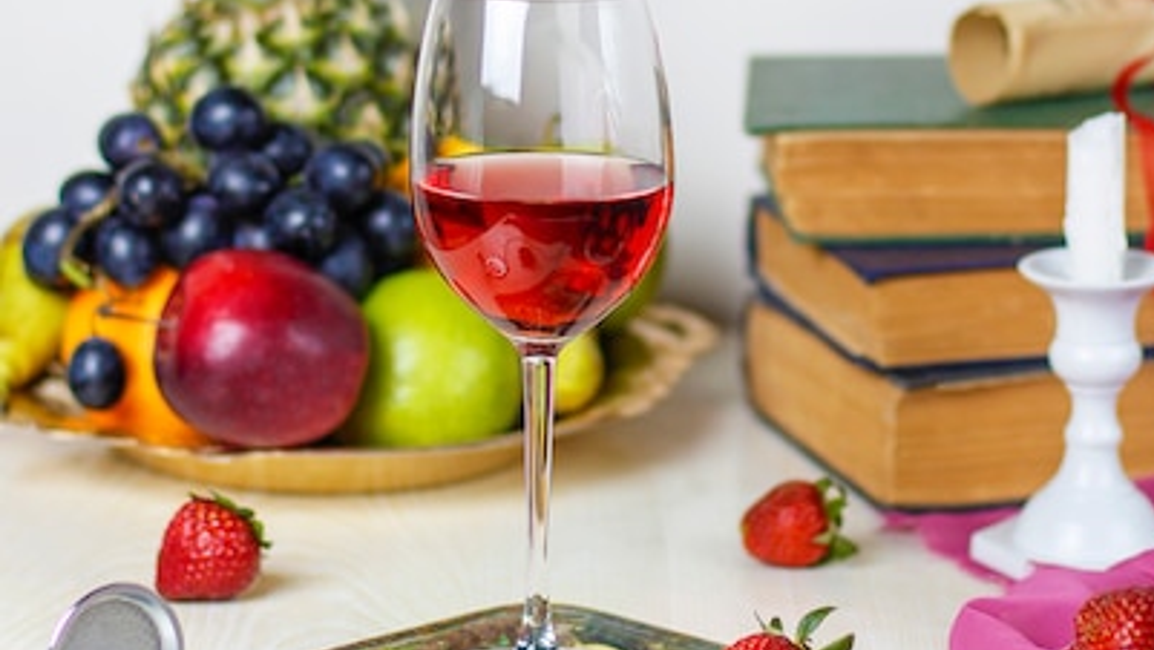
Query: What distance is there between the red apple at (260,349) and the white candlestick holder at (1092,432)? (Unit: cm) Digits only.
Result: 27.4
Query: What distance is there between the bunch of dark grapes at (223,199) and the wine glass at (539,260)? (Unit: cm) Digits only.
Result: 30.7
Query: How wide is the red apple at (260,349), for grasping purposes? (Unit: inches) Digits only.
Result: 2.7
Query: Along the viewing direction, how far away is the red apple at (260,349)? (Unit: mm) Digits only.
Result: 1326
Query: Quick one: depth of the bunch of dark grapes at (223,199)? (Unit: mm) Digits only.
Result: 1390
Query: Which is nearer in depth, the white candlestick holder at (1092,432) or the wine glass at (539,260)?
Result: wine glass
